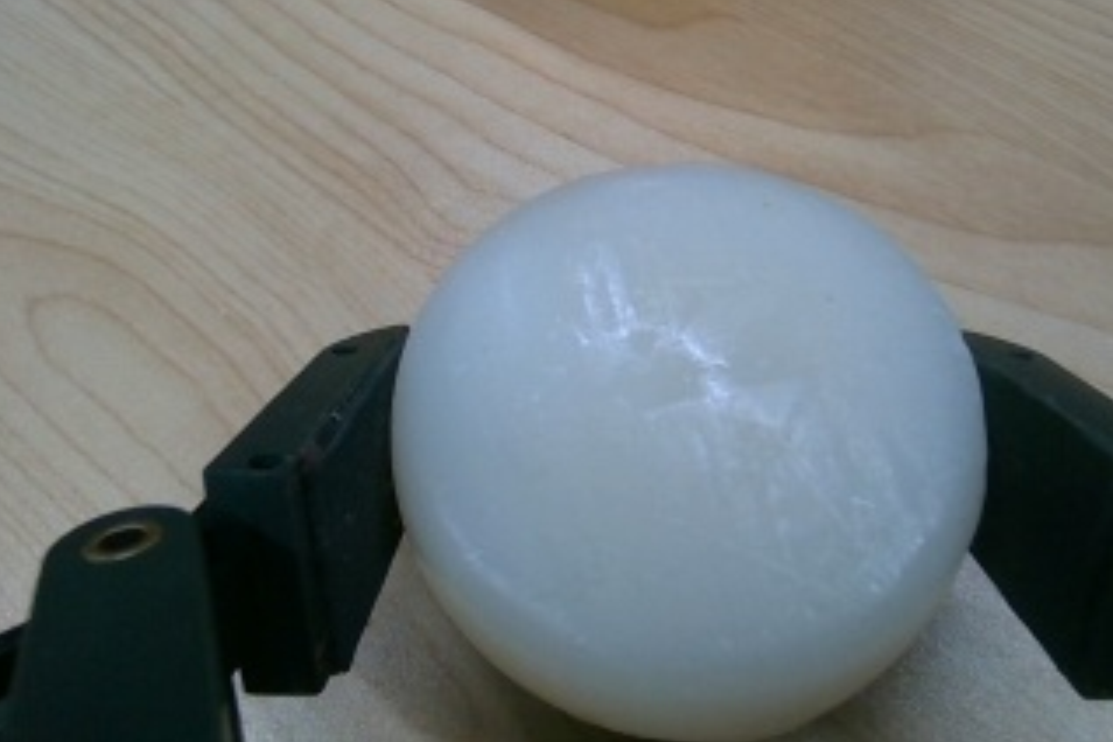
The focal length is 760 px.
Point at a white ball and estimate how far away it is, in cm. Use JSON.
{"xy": [687, 418], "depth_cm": 7.2}
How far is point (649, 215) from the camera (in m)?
0.083
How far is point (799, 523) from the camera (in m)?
0.069
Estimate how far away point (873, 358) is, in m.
0.076
